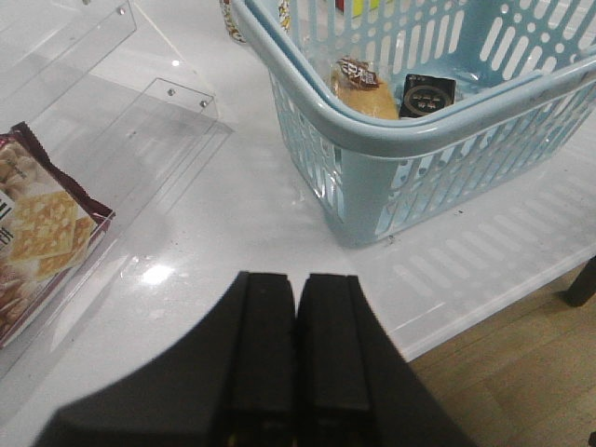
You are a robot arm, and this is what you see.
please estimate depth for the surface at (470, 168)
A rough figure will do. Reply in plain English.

The distance from the camera to the surface at (470, 168) comes out to 39 cm.

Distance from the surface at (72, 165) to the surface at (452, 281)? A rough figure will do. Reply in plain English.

The surface at (452, 281) and the surface at (72, 165) are 41 cm apart.

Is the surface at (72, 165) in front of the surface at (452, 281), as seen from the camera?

No.

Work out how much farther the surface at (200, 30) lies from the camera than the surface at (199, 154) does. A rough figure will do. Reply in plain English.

The distance from the camera to the surface at (200, 30) exceeds that to the surface at (199, 154) by 13 cm.

